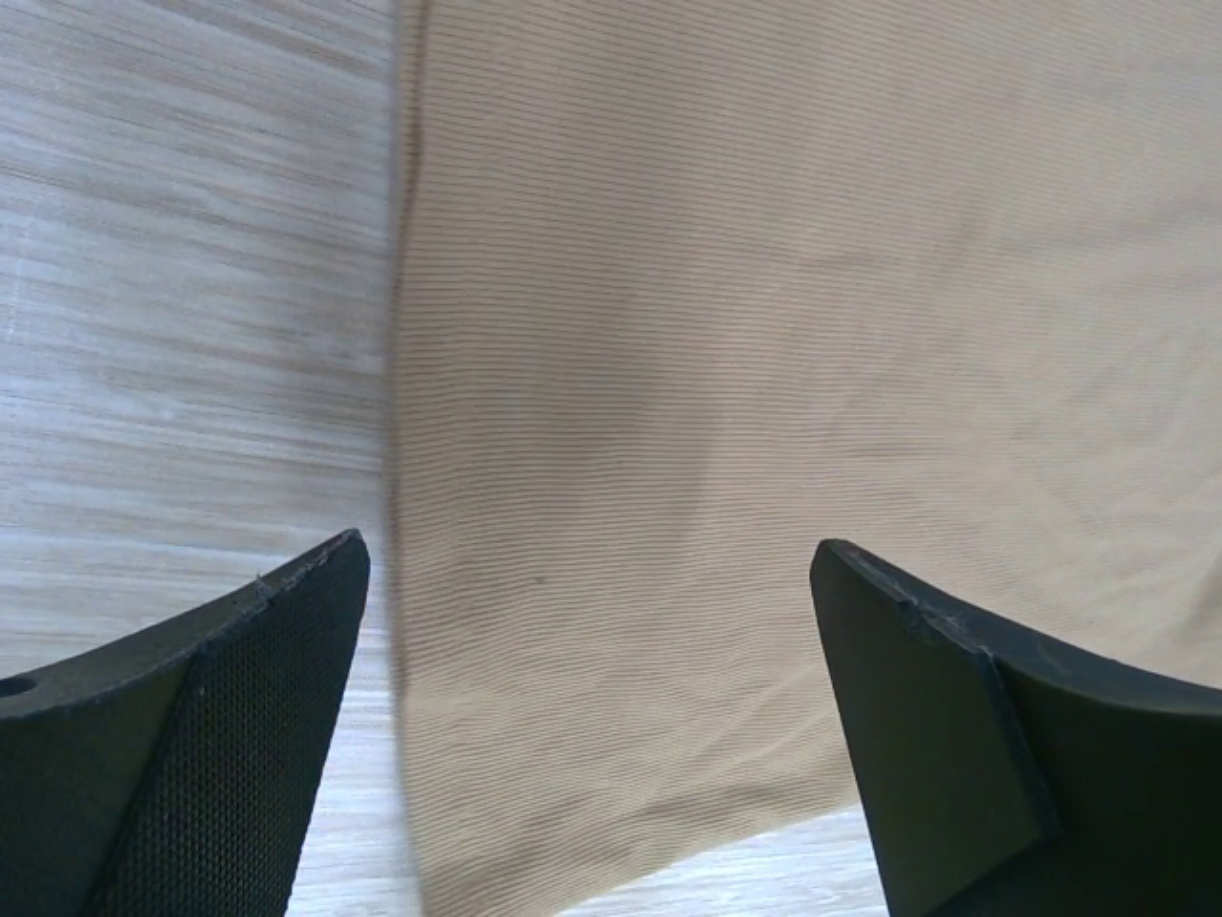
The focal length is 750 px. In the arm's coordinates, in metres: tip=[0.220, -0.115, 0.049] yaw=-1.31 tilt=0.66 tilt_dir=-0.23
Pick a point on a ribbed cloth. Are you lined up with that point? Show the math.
Ribbed cloth: at (770, 277)
Where the gripper would land if lowered straight down: (541, 490)
Offset right in the picture ≈ 0.060 m
Offset up in the picture ≈ 0.050 m
Picture right, in the arm's axes = (cos(yaw), sin(yaw)) = (cos(-1.31), sin(-1.31)) = (0.258, -0.966)
Picture up, in the arm's axes = (-sin(yaw), cos(yaw)) = (0.966, 0.258)
Move = offset right × picture right + offset up × picture up = 0.060 × (0.258, -0.966) + 0.050 × (0.966, 0.258) = (0.064, -0.045) m
New position = tip + move = (0.220, -0.115) + (0.064, -0.045) = (0.284, -0.160) m
Distance to move = √(0.064² + (-0.045)²) = 0.078 m
Lined up (within 0.02 m)? 0.078 ≥ 0.02, so no
